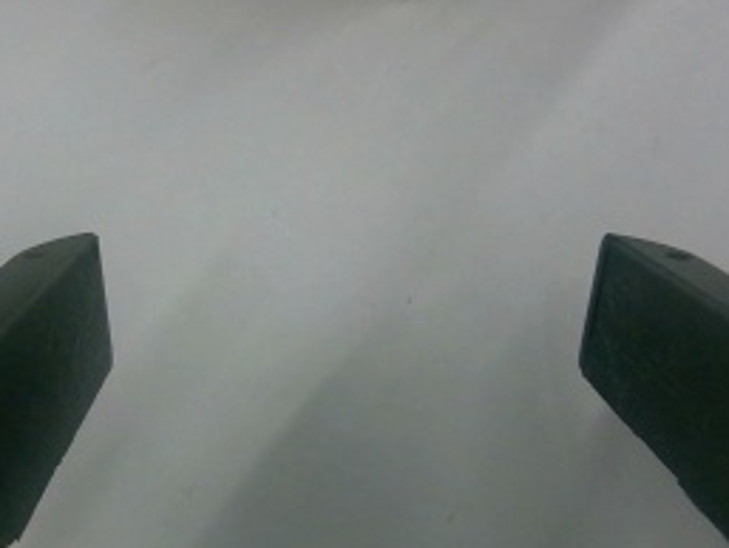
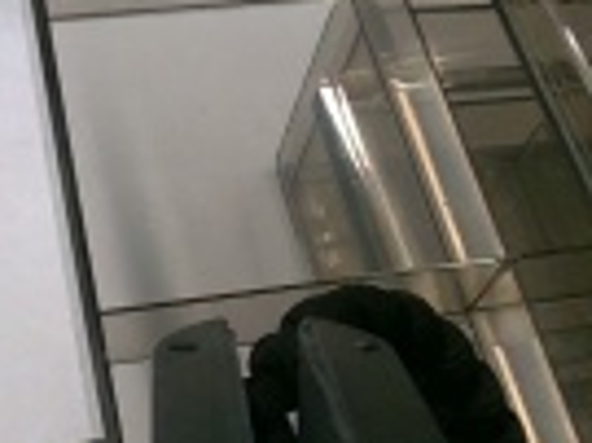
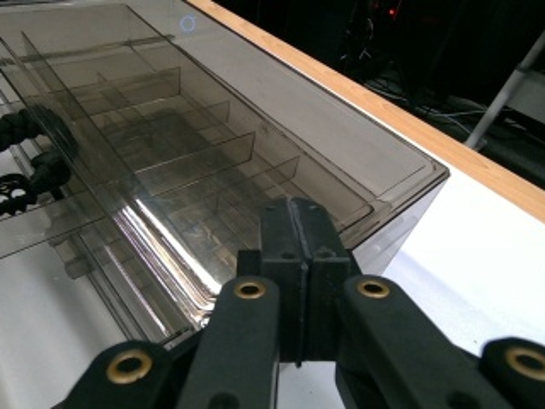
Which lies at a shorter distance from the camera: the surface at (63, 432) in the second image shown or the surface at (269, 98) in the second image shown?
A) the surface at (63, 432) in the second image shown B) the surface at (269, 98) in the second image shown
A)
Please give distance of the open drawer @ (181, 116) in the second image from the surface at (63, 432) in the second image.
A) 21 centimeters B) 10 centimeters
B)
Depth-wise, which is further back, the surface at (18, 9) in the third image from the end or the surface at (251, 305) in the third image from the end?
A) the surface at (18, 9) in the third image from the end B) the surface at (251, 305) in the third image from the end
A)
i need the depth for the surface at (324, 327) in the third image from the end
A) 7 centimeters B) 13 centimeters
B)
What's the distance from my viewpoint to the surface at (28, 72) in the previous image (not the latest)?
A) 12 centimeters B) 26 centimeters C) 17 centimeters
B)
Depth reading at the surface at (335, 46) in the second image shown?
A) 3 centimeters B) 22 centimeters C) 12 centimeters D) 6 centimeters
B)
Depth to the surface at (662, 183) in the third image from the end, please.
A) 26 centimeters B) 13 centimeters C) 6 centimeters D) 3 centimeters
B)
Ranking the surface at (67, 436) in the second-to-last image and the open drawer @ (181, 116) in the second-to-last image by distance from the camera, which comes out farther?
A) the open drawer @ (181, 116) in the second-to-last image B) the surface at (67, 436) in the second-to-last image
A)
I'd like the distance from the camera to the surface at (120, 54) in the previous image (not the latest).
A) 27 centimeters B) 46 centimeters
A)
